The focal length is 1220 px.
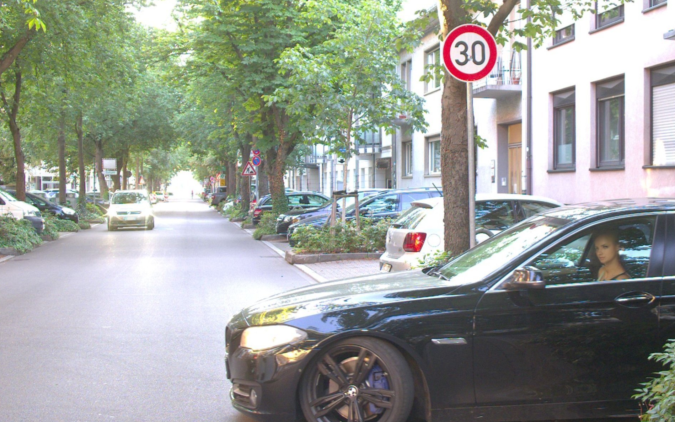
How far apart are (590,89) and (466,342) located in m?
21.3

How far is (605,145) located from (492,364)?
20.4m

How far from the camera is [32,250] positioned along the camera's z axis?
31.3 metres

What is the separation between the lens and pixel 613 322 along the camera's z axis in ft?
23.8

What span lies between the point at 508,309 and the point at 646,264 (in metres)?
0.95

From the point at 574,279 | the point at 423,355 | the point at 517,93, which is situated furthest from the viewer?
the point at 517,93

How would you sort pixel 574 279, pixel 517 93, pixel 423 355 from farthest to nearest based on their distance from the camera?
pixel 517 93
pixel 574 279
pixel 423 355

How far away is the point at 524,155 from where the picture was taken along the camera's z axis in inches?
1372

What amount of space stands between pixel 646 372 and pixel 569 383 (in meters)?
0.52

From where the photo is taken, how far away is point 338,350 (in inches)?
282

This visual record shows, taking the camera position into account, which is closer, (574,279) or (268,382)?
(268,382)

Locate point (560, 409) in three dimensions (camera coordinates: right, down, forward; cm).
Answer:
(132, 116, 722)

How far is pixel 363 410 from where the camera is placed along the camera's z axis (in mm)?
7148

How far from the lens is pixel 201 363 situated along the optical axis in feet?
35.6

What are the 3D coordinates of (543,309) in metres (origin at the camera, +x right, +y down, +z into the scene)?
(1.21, 0.58, 7.19)

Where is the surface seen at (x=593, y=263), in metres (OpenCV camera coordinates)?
(1.57, 0.32, 7.46)

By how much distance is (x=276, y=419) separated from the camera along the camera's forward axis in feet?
23.7

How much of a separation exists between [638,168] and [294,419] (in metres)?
18.8

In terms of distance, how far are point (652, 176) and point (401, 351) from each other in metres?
17.5

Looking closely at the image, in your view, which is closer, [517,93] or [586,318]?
[586,318]

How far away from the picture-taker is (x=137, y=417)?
820 cm

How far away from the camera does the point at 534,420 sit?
718cm

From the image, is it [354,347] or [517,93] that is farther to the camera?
[517,93]
